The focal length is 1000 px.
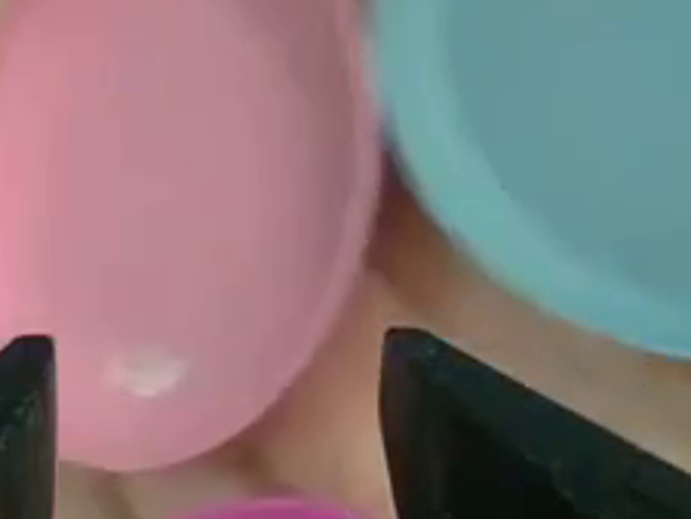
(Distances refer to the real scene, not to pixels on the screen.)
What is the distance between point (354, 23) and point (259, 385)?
4.48 inches

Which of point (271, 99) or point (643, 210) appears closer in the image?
point (643, 210)

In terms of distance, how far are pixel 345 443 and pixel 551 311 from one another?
7.4cm

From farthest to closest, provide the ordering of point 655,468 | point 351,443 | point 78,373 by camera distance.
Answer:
1. point 78,373
2. point 351,443
3. point 655,468

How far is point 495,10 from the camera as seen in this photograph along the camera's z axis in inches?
11.18

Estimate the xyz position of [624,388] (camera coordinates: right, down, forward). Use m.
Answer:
(0.065, 0.031, 0.262)

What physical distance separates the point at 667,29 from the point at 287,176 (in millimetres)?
117

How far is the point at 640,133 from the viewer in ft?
0.862

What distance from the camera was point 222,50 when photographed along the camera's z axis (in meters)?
0.340

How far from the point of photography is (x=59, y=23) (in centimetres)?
38.9

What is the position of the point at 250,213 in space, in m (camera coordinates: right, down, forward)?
(-0.032, -0.015, 0.327)

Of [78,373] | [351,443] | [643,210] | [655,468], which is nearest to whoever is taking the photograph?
[655,468]

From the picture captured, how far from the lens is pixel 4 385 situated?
0.280 feet

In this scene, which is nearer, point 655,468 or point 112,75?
point 655,468

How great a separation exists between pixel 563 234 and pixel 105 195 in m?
0.173

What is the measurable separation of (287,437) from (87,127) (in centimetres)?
14.7

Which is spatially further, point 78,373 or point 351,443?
point 78,373

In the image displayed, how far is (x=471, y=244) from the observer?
275 millimetres

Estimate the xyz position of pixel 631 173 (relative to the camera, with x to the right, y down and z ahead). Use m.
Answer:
(0.067, -0.022, 0.264)

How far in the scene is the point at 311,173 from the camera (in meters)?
0.315

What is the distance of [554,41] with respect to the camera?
27.6 centimetres

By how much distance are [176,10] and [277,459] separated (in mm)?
162

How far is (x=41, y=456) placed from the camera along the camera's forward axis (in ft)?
0.289
